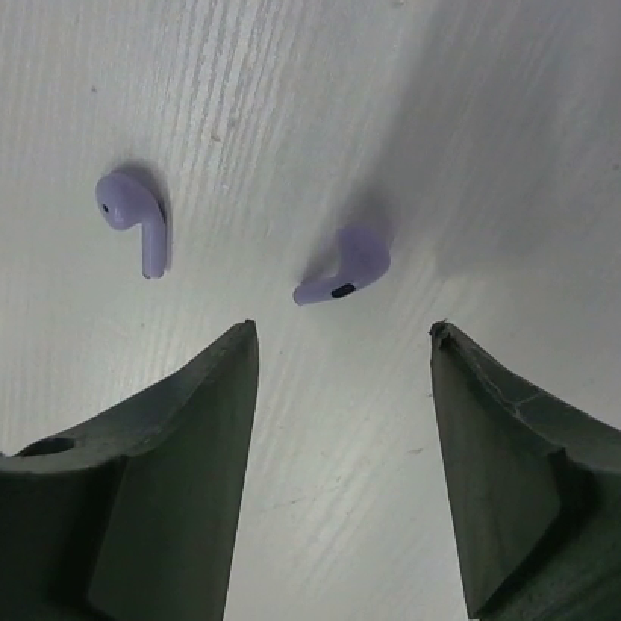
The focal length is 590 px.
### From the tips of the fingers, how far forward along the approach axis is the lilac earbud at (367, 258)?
The forward offset of the lilac earbud at (367, 258) from the gripper's fingertips along the gripper's pointing direction is 1.8 centimetres.

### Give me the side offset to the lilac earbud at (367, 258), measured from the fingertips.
To be in line with the lilac earbud at (367, 258), the fingertips should slide 0.6 centimetres right.

